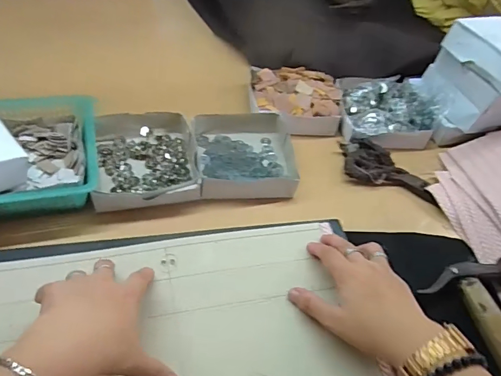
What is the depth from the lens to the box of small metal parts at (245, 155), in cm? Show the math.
Opposite edges: (196, 155), (295, 156)
True size across the view ≈ 14.0 cm
Size in pixels = √((295 - 196)² + (156 - 155)²) = 99 px
Focal length ≈ 430 px
Depth = focal length · true size / size in pixels = 430 · 14.0 / 99 = 60.8 cm
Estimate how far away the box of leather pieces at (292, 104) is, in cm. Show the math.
Opposite edges: (250, 102), (341, 102)
True size across the view ≈ 14.2 cm
Size in pixels = 341 - 250 = 91 px
Depth = focal length · true size / size in pixels = 430 · 14.2 / 91 = 67.1 cm
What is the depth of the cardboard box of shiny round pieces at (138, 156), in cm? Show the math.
Opposite edges: (90, 194), (201, 194)
True size across the view ≈ 14.7 cm
Size in pixels = 201 - 90 = 111 px
Depth = focal length · true size / size in pixels = 430 · 14.7 / 111 = 56.9 cm
